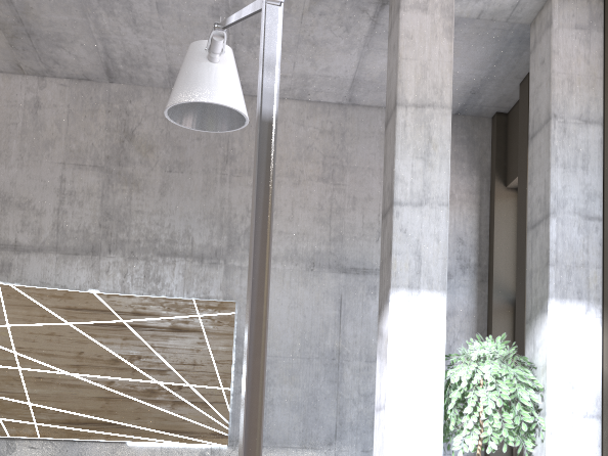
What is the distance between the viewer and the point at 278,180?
9.91 m

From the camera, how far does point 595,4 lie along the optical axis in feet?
22.5

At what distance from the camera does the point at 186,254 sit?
9628mm

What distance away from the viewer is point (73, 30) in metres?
8.86

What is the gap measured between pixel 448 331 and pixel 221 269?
2.54 metres

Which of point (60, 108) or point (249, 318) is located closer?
point (249, 318)

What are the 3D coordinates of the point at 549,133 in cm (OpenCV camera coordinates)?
(180, -69, 662)

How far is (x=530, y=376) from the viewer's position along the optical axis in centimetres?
621

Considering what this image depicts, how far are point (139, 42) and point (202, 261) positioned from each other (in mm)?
2250

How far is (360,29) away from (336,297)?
2808mm

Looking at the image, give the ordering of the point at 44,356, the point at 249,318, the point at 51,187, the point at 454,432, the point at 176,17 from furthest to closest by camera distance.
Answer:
the point at 51,187, the point at 44,356, the point at 176,17, the point at 454,432, the point at 249,318

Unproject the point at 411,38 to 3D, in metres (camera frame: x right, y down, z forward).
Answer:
(0.79, -1.36, 6.68)

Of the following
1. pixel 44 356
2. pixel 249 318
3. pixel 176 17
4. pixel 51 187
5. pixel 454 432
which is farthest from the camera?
pixel 51 187

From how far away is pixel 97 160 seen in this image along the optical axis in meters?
9.79

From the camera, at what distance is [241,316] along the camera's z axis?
951 centimetres

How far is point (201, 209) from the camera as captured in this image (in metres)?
9.76

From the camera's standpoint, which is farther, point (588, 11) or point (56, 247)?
point (56, 247)

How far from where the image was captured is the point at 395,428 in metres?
5.99

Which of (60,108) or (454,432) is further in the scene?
(60,108)

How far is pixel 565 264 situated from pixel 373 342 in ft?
11.6

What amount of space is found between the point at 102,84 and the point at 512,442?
20.1 ft

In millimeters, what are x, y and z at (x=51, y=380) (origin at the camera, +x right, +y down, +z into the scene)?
(-2533, 1542, 9075)

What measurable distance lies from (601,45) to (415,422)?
3156 mm
